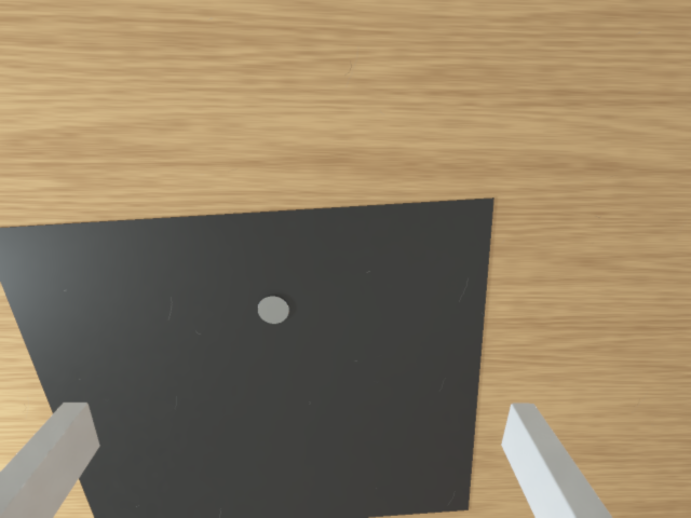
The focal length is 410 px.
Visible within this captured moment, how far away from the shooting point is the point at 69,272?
0.746ft

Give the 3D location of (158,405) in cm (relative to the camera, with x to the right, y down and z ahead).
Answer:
(-12.1, 9.4, 26.2)

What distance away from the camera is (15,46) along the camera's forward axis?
187mm

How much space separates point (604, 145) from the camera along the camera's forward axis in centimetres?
21.4

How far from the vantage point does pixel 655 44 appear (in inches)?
7.77

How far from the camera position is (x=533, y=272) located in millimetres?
239

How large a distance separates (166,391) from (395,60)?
23.4cm

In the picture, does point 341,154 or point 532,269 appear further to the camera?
point 532,269

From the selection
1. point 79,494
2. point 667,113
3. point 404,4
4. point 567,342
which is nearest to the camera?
point 404,4

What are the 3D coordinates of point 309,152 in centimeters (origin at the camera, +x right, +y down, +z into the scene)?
(-1.9, -5.5, 21.0)

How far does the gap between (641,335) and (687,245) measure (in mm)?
61

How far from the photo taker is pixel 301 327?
0.806 feet

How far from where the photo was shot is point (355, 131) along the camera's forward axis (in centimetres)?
20.7

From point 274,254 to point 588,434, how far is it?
253 mm

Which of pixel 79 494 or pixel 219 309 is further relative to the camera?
pixel 79 494

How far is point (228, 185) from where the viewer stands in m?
0.214

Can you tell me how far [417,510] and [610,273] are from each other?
21.8 cm
